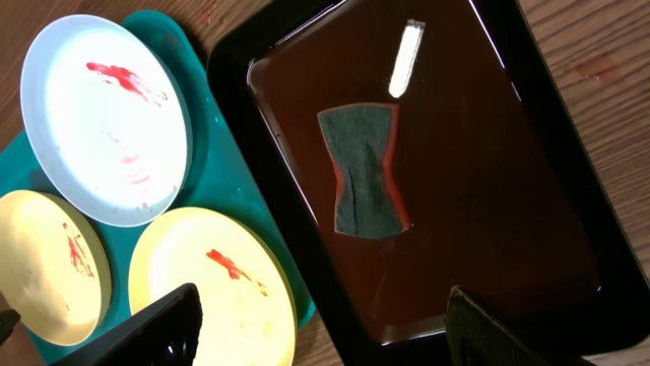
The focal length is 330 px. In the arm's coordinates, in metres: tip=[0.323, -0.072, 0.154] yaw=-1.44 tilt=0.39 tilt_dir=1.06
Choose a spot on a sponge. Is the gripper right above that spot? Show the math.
Sponge: at (363, 170)
Going straight down, the gripper lands at: (386, 195)
Error right in the image: about -0.016 m
Error up in the image: about 0.016 m
Image right, in the arm's axes = (cos(yaw), sin(yaw)) = (cos(-1.44), sin(-1.44)) = (0.130, -0.991)
Image up, in the arm's axes = (-sin(yaw), cos(yaw)) = (0.991, 0.130)
Move = error right * image right + error up * image up = -0.016 * (0.130, -0.991) + 0.016 * (0.991, 0.130) = (0.014, 0.018) m
Target = tip + move = (0.323, -0.072) + (0.014, 0.018) = (0.337, -0.054) m
Length of the move = sqrt(0.014^2 + 0.018^2) = 0.023 m
Lined up (within 0.02 m)? 0.023 >= 0.02, so no
